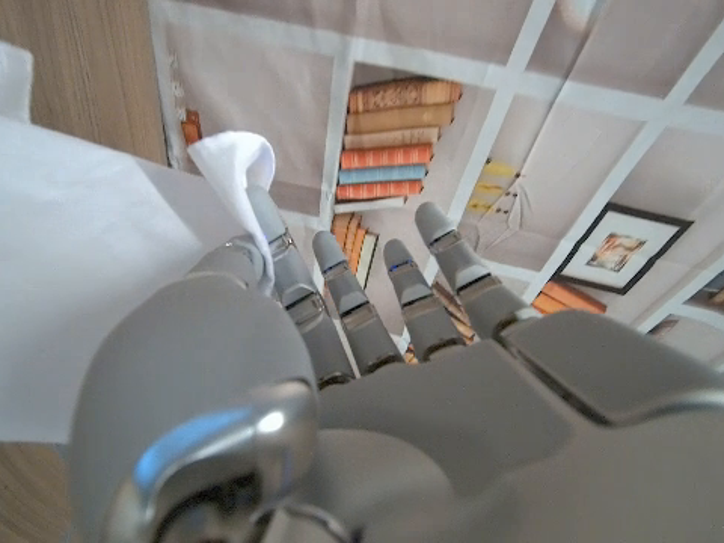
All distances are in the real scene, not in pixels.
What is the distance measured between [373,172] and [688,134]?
0.29 metres

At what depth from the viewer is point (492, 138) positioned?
1.205 feet

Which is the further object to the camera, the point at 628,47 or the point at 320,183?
the point at 320,183

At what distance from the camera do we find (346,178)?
40.5 centimetres

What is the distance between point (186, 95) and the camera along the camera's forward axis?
355 mm

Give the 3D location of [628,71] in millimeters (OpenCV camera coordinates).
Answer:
(224, -157, 327)

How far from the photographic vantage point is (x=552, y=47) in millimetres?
318

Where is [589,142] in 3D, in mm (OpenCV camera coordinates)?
(218, -116, 366)

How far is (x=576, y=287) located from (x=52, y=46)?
1.944ft

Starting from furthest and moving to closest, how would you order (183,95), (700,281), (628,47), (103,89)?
(700,281), (183,95), (628,47), (103,89)

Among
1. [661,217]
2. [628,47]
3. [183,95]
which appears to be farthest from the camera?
[661,217]

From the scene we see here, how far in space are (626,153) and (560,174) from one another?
55 mm

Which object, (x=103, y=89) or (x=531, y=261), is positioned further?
(x=531, y=261)

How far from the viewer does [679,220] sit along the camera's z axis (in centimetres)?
41.6

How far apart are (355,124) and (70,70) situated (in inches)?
9.99

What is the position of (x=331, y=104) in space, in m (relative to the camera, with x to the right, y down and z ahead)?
(-0.035, -0.160, 0.354)

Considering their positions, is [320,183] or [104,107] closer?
[104,107]

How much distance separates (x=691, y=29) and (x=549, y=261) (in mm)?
225

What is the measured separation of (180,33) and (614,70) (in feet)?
1.32

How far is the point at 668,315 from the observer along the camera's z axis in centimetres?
50.6

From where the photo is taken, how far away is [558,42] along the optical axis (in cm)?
31.6

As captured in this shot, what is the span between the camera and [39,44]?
0.21 meters

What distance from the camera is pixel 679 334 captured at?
1.722ft
